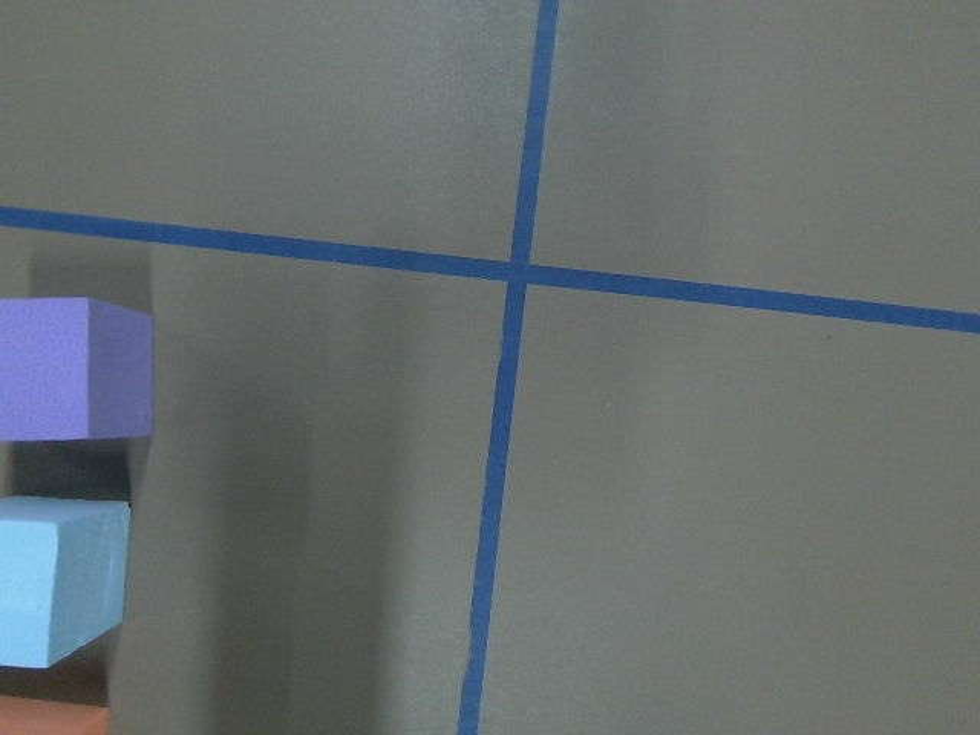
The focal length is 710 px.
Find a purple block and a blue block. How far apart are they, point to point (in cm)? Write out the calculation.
Purple block: at (77, 356), depth ≈ 30.0 cm
Blue block: at (63, 547), depth ≈ 30.1 cm
Offset in the image plane ≈ 8.2 cm
Depth offset = 30.1 − 30.0 = 0.1 cm
Distance = √(offset in the image plane² + depth offset²) = √(8.2² + 0.1²) = 8.2 cm
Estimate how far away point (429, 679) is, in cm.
35.8
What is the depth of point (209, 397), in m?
0.36
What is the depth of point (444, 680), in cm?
35.8
